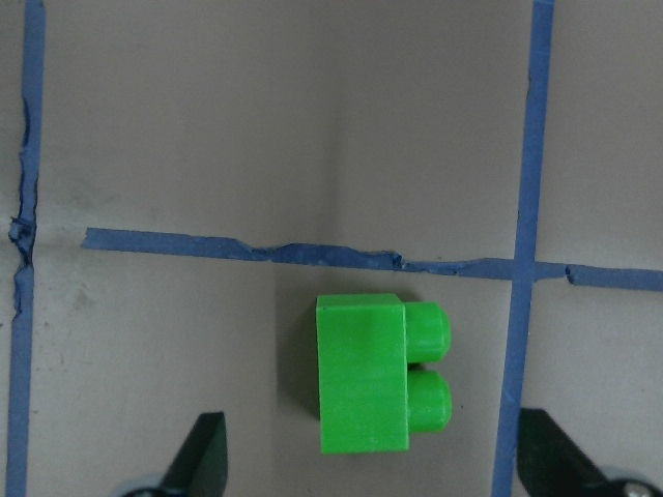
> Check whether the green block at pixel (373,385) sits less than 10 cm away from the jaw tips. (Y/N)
Y.
